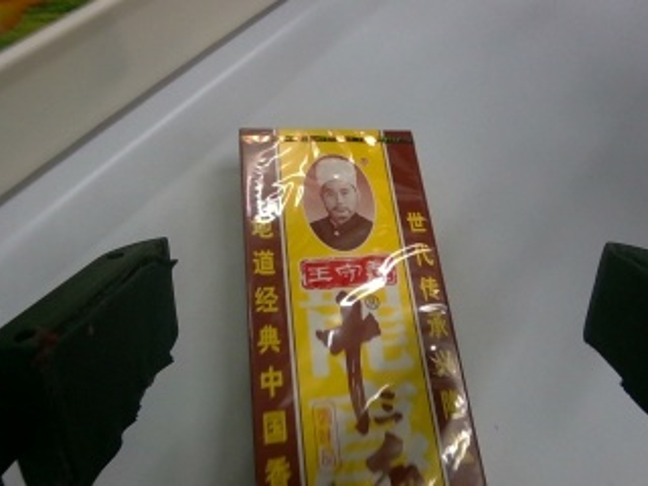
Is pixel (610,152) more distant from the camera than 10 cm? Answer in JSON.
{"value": true}
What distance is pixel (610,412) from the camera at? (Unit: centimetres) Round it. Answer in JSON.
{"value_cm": 15}
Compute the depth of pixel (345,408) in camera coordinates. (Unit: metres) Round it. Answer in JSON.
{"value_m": 0.11}
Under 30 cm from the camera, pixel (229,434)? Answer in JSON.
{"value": true}
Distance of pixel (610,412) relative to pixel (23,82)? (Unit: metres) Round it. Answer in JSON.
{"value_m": 0.20}
